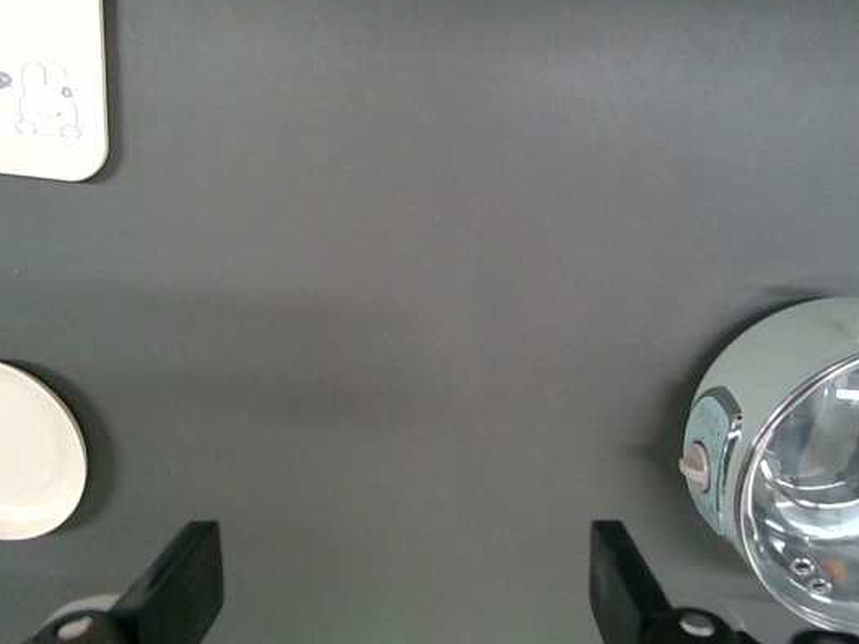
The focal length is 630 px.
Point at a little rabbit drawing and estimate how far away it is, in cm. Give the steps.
Pixel: (46, 106)
Edges: (48, 136), (54, 64)
Span in the image = √((54 − 48)² + (136 − 64)²) = 72 px
True span ≈ 6.1 cm
Distance = focal length × true span / span in the image = 630 × 6.1 / 72 = 53.4 cm
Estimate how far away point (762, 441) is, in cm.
45.1
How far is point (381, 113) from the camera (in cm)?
53.2
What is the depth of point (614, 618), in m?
0.13
